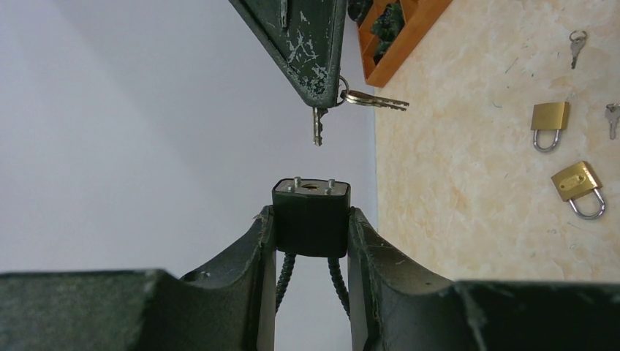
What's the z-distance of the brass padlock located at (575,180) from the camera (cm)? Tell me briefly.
33.1 cm or so.

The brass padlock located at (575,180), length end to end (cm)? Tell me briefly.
Somewhere around 5.7 cm.

